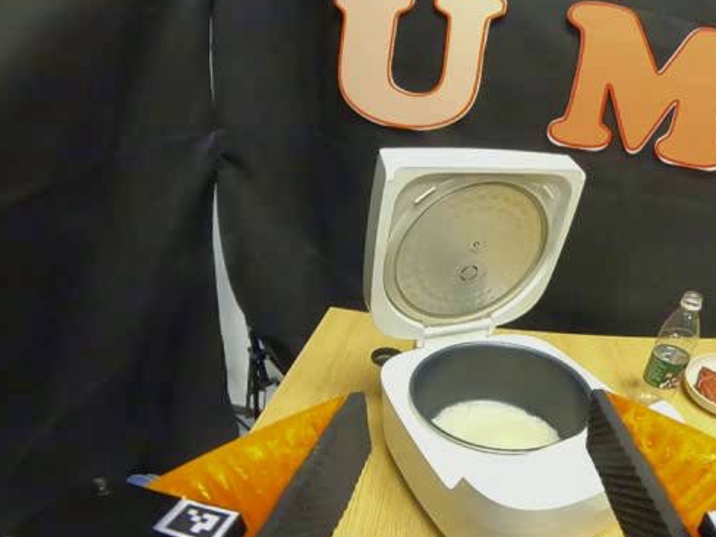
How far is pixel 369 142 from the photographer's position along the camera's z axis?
2.923 feet

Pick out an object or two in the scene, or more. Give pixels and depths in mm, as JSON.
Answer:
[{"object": "white rice cooker", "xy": [492, 499], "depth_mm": 295}]

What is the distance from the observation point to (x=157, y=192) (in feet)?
2.849

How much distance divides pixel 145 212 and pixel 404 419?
0.676 metres

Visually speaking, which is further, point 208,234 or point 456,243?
point 208,234

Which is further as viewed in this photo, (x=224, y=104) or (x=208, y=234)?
(x=208, y=234)

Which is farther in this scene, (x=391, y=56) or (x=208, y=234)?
(x=208, y=234)

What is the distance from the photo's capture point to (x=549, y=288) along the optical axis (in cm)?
90.4

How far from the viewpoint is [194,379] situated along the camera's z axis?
3.561 ft

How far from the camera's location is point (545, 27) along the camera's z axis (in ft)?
2.233

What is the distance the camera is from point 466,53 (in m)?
0.747

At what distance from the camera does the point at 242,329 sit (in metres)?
1.218

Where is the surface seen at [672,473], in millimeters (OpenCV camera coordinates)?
(71, 61, 86)

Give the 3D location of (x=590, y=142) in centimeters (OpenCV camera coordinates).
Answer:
(41.9, -25.9, 74.9)

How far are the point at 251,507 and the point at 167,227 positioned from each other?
0.916 metres

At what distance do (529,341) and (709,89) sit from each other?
644 millimetres

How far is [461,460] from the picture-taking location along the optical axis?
368mm

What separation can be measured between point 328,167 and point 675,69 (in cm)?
72.6
